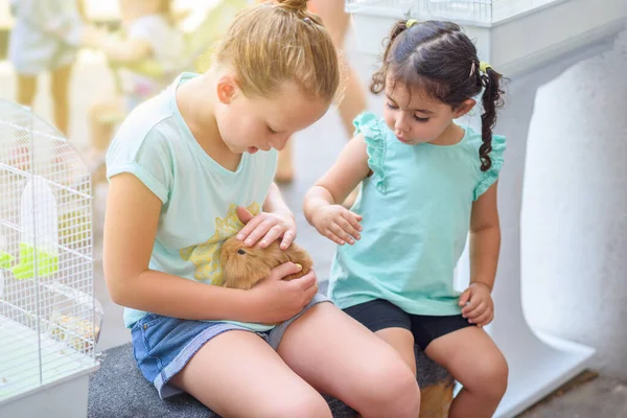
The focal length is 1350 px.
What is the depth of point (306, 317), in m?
2.064
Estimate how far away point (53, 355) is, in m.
1.891
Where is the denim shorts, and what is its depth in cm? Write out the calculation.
Location: (185, 342)
Opposite edges: (135, 356), (329, 300)
Size in pixels = √((329 − 135)² + (356 − 300)²) = 202 px
True size ≈ 30.2 cm
Distance = focal length × true size / size in pixels = 1350 × 30.2 / 202 = 201.8 cm
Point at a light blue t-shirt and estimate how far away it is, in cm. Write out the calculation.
Location: (186, 188)
Opposite edges: (153, 98), (251, 328)
Size in pixels = √((251 − 153)² + (328 − 98)²) = 250 px
True size ≈ 37.1 cm
Distance = focal length × true size / size in pixels = 1350 × 37.1 / 250 = 200.3 cm
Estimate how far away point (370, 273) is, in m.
2.221
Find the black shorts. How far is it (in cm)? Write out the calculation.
Location: (405, 321)
Opposite edges: (344, 310), (474, 325)
Size in pixels = √((474 − 344)² + (325 − 310)²) = 131 px
True size ≈ 21.3 cm
Distance = focal length × true size / size in pixels = 1350 × 21.3 / 131 = 219.5 cm
